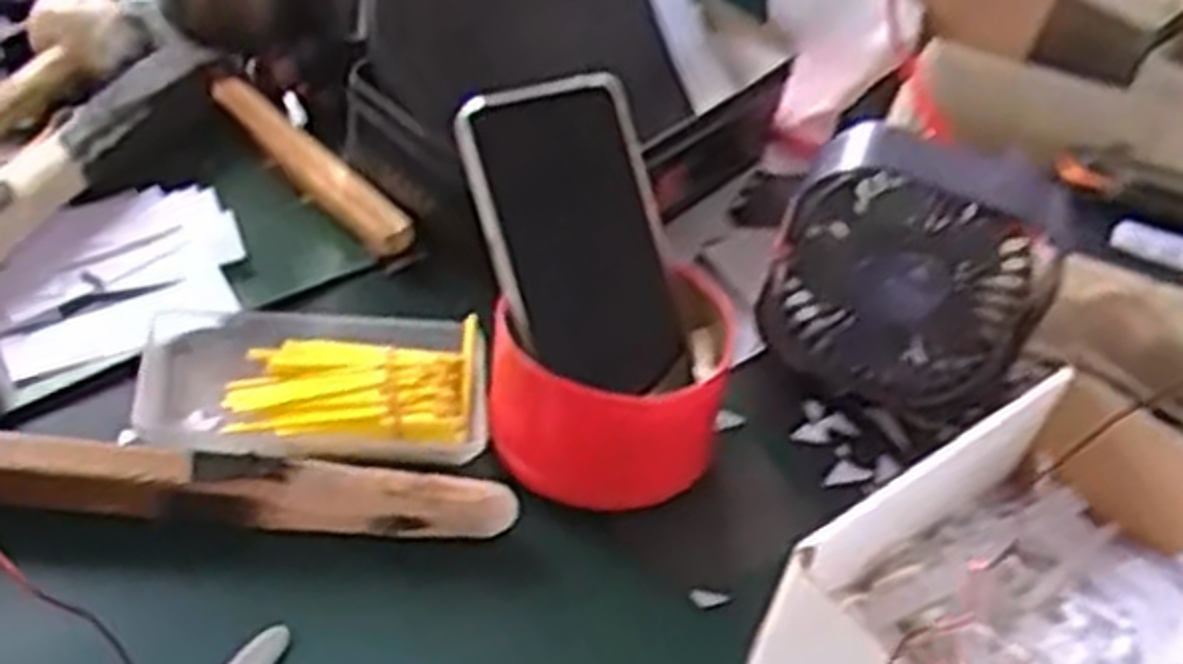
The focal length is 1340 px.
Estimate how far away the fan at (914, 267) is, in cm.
61.1
